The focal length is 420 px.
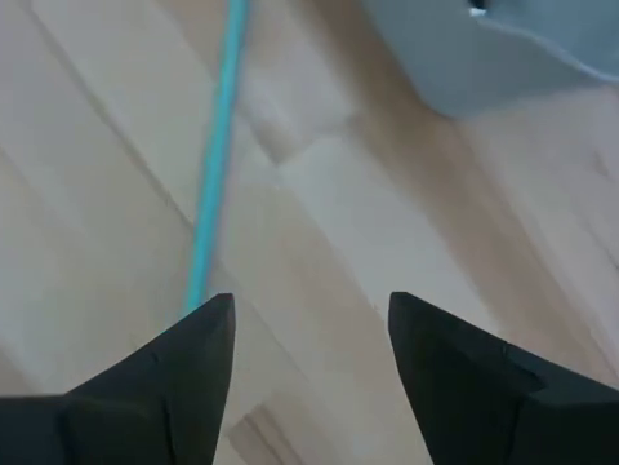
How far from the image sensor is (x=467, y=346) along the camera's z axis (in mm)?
76

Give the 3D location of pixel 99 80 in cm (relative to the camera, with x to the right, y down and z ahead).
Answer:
(-8.7, -6.3, 16.6)

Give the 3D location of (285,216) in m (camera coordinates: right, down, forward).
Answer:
(-0.011, -0.007, 0.184)

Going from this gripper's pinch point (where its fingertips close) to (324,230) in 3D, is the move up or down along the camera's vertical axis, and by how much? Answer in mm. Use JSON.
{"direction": "up", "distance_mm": 20}

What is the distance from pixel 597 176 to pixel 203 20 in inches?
7.78

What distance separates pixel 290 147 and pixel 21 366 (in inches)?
5.79

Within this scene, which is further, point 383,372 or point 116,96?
point 383,372

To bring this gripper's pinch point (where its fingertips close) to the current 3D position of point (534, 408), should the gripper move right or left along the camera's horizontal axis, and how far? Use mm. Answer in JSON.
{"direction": "right", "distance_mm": 30}

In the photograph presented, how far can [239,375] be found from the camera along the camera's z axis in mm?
182

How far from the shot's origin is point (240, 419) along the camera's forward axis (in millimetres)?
183

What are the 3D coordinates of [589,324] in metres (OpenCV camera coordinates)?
(0.136, 0.045, 0.215)

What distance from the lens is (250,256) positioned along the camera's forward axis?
0.595ft

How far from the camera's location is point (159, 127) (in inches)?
6.76

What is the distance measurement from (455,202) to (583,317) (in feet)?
0.28

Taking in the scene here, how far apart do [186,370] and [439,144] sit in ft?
0.54

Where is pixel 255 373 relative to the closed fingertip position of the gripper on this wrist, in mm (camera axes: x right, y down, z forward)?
(-24, 43, 74)

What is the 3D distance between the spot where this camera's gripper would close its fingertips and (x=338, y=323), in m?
0.08

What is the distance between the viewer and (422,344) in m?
0.09

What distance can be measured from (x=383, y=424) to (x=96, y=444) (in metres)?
0.18

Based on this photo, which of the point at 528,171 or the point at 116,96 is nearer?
the point at 116,96

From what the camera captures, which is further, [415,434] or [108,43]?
[415,434]

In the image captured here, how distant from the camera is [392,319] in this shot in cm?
10.7

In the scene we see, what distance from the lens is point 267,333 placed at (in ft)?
0.60

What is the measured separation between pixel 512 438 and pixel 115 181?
0.16m

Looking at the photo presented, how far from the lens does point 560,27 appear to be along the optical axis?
0.657 ft
